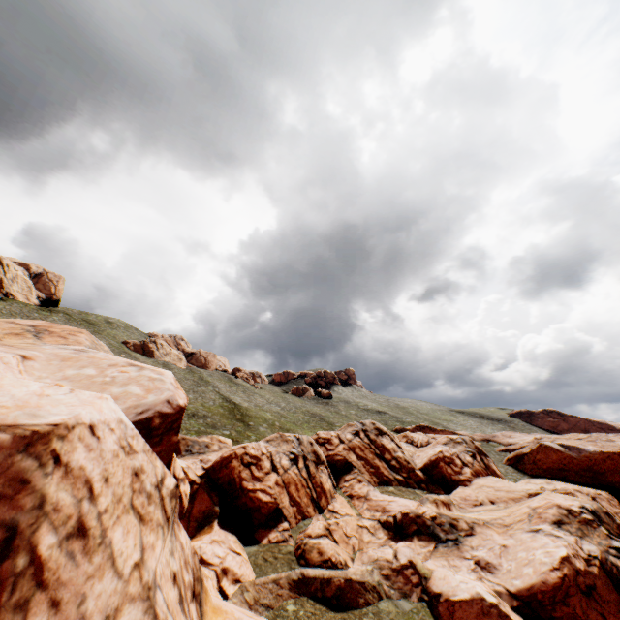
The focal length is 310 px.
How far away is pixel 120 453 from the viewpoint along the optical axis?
8.16 m

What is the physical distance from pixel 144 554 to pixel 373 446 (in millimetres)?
42533

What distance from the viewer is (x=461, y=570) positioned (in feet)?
77.9

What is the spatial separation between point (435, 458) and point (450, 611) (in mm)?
25933

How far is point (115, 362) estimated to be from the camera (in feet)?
51.0

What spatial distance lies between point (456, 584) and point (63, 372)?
2767 cm

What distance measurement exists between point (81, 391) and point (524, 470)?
6778 cm

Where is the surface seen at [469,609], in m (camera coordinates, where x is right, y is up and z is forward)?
(10.13, -19.06, 19.70)

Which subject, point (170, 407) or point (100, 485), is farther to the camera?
point (170, 407)

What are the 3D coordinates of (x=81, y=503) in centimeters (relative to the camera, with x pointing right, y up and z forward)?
(-474, -402, 645)

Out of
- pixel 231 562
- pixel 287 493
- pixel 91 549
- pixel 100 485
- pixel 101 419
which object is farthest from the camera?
pixel 287 493

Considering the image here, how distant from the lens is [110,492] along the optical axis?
23.8 feet

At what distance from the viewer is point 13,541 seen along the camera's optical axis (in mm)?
5344

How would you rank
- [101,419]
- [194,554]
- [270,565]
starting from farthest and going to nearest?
[270,565] > [194,554] > [101,419]

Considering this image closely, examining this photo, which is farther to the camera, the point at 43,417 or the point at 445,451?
the point at 445,451

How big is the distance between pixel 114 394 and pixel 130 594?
789cm

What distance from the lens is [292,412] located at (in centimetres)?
7319

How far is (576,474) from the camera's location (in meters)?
50.5

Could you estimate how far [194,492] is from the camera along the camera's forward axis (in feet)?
90.0

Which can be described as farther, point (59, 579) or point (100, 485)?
point (100, 485)

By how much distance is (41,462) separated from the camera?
20.0 ft

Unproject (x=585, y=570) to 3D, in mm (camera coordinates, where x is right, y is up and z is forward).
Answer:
(18490, -17450, 20797)

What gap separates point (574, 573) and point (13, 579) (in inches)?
1166
